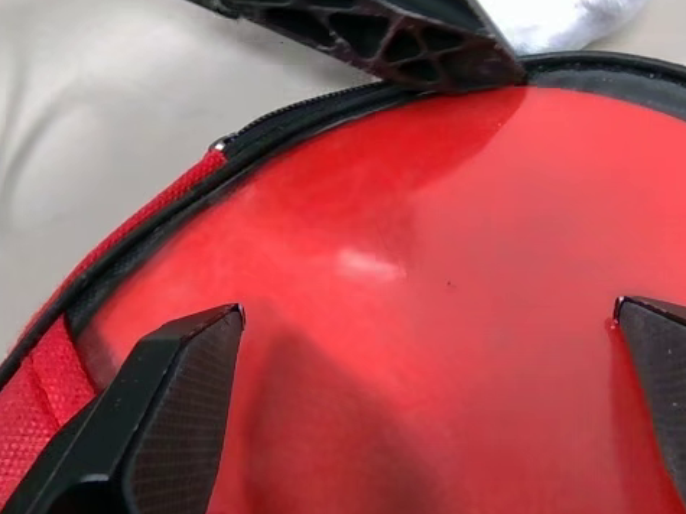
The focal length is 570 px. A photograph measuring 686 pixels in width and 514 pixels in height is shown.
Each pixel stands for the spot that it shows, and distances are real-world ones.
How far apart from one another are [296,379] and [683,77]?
5.01 inches

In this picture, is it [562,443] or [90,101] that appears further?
[90,101]

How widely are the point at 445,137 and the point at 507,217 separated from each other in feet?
0.09

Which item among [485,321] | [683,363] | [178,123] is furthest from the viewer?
[178,123]

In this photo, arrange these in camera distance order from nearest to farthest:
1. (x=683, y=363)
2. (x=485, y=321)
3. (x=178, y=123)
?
1. (x=683, y=363)
2. (x=485, y=321)
3. (x=178, y=123)

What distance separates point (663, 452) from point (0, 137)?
19.6 centimetres

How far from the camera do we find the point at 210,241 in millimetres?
128

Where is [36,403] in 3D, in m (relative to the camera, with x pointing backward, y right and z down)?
(-0.111, -0.059, 0.028)

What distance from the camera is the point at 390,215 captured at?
5.03 inches

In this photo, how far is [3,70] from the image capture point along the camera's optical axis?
0.657ft

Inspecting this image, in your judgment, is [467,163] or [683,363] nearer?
[683,363]

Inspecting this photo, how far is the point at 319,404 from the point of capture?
0.345ft

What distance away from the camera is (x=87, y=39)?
0.20m

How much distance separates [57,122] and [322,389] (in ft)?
0.43

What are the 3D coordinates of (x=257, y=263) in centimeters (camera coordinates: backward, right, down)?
(-12.4, -1.8, 0.1)

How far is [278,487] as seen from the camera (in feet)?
0.32

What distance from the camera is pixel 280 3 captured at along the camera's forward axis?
0.438 feet

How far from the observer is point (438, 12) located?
13.3 cm

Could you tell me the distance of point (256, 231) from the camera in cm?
12.8

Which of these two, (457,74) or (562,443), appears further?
(457,74)

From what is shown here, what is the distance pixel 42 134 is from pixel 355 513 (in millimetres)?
150

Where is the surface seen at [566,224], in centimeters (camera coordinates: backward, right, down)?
(-12.0, 4.8, -0.7)

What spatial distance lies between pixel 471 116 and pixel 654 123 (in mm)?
47
